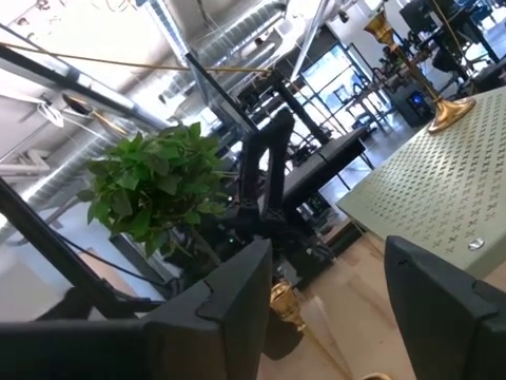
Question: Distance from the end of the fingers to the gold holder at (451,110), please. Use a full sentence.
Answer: The gold holder at (451,110) lies roughly 38.3 cm from the fingertips.

